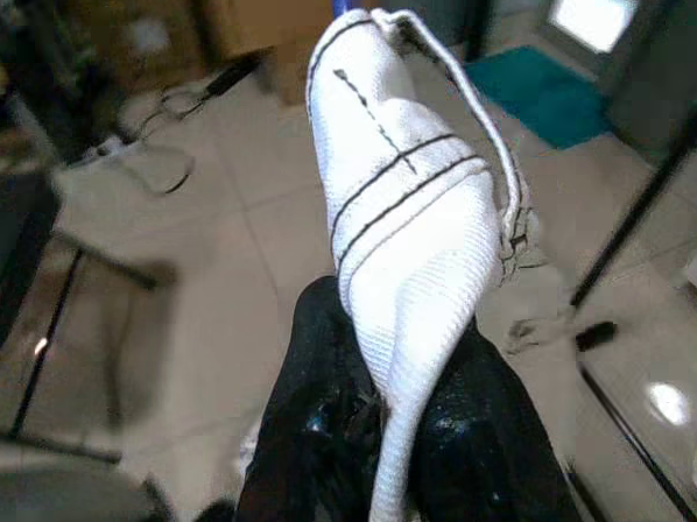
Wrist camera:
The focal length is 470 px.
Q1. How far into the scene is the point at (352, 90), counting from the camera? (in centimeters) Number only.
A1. 8.9

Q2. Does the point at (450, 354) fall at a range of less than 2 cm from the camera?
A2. No.

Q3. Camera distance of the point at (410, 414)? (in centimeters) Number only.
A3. 6.0

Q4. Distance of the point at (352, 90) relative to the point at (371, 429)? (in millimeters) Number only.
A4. 61

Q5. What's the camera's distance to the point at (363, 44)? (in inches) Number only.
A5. 3.7

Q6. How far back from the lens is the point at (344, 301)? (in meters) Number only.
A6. 0.072

